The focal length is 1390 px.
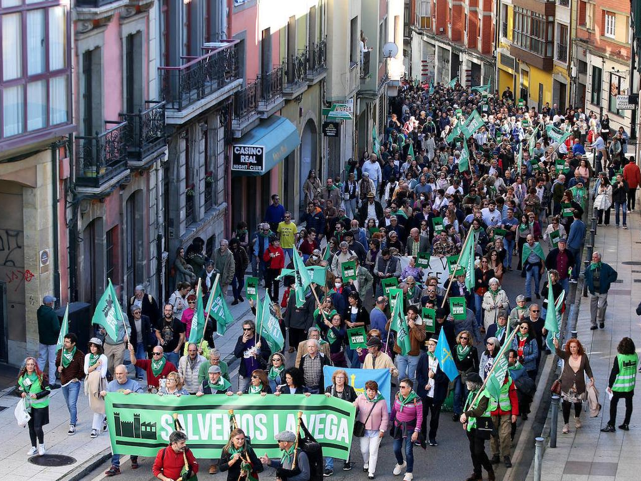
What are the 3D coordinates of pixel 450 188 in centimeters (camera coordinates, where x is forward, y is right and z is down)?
(3611, 338, -135)

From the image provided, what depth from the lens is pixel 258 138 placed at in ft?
116

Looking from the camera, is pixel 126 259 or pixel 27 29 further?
pixel 126 259

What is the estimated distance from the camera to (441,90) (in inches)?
3020

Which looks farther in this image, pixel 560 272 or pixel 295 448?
pixel 560 272

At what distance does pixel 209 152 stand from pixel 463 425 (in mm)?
14993

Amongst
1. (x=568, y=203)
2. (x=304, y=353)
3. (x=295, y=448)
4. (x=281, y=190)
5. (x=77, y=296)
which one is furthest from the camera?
(x=281, y=190)

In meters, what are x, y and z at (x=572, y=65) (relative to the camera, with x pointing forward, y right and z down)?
(71.86, 13.00, -9.05)

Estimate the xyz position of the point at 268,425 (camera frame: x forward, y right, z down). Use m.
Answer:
(18.37, -0.69, 2.43)

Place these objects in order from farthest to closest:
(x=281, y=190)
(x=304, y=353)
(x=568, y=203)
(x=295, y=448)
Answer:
1. (x=281, y=190)
2. (x=568, y=203)
3. (x=304, y=353)
4. (x=295, y=448)

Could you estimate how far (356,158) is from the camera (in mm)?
55297

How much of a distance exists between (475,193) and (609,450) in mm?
15332

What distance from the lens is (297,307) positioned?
2407 cm

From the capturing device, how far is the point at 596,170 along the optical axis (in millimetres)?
45826

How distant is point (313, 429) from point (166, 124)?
11.7 metres

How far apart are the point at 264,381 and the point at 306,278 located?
610 centimetres

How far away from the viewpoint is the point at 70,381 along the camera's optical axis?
19.9m

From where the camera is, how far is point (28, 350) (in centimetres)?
2393

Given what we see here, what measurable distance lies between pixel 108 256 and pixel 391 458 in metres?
9.28

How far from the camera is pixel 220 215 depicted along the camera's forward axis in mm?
33575

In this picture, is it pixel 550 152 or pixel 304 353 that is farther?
pixel 550 152

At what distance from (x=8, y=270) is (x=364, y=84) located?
1306 inches

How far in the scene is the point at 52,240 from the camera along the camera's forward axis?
939 inches
